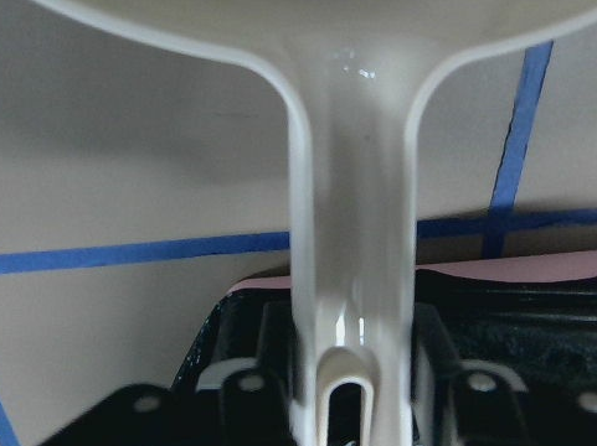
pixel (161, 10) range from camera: 124 mm
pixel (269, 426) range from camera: 92 mm
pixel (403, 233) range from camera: 138 mm
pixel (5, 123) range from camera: 195 mm
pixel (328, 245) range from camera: 142 mm
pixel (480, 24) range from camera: 131 mm
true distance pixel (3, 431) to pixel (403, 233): 227 mm
